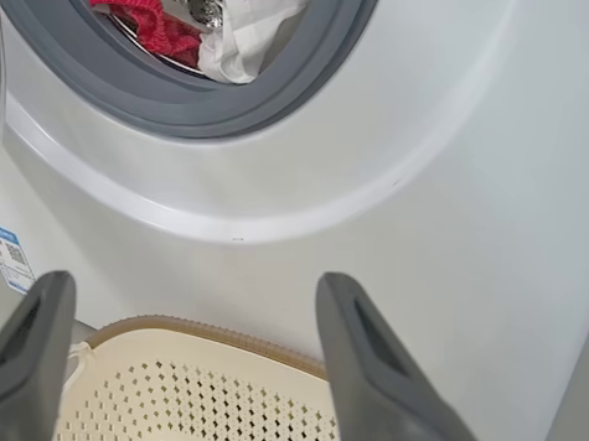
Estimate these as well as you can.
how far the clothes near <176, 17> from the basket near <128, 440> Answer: 0.377 m
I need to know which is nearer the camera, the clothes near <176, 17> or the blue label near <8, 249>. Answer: the clothes
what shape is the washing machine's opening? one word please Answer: round
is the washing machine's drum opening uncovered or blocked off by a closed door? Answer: it's uncovered, with the clothes inside exposed.
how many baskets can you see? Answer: just one
